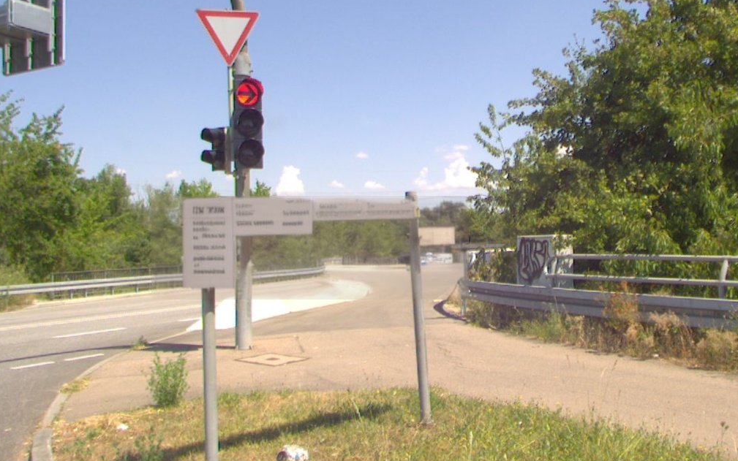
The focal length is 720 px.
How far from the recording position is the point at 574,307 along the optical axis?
894 cm

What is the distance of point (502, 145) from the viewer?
18.7m

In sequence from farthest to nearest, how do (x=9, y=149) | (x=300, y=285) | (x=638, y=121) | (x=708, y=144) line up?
(x=9, y=149), (x=638, y=121), (x=708, y=144), (x=300, y=285)

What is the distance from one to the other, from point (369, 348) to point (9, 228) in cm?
2883

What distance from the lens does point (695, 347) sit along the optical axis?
7.29 m

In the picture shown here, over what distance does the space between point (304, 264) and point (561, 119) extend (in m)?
7.82

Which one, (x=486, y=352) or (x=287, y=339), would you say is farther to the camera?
(x=287, y=339)

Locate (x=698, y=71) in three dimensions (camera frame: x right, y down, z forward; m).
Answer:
(4.94, -2.29, 10.32)

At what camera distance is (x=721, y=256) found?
7.49 m

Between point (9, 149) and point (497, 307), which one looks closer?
point (497, 307)

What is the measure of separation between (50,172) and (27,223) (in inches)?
109

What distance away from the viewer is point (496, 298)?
10.9 m

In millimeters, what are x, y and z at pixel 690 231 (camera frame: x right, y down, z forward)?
(4112, 15, 8832)

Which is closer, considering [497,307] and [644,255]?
[644,255]

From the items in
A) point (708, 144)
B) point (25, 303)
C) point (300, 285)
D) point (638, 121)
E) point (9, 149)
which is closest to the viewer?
point (300, 285)

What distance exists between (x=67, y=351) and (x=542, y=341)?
6.93m

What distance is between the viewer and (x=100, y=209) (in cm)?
3955

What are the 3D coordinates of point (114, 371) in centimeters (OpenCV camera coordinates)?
(-294, 159, 869)

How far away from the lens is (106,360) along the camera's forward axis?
31.8ft

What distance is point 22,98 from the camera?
3721cm

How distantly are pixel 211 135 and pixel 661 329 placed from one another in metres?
6.16

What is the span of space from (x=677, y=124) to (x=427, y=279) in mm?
5920

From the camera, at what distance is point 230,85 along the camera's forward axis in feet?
32.5
